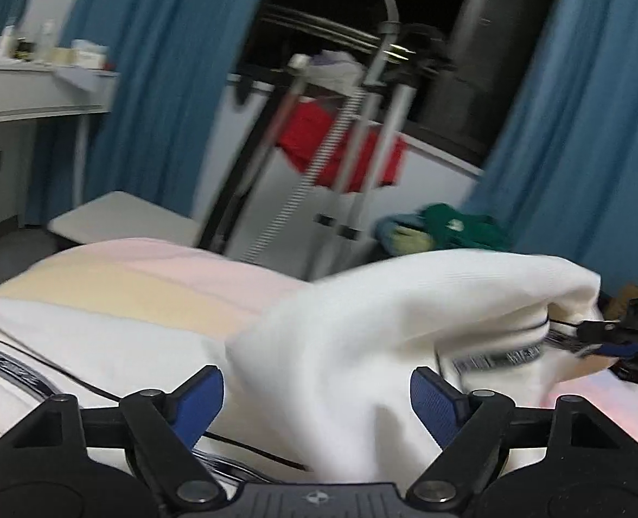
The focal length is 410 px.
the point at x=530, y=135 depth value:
144 cm
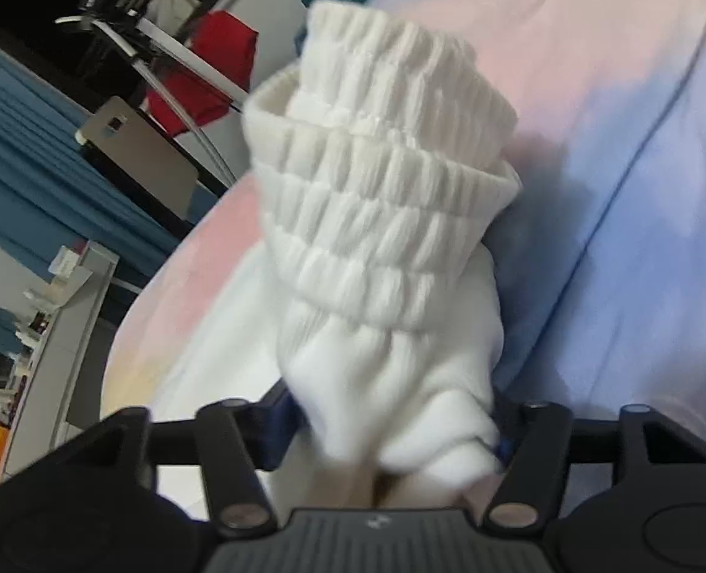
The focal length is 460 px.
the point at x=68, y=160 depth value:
164 cm
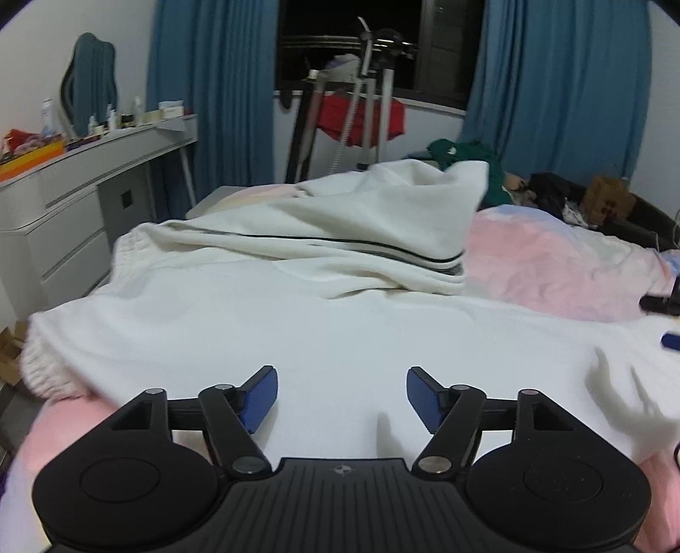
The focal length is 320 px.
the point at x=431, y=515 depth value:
5 cm
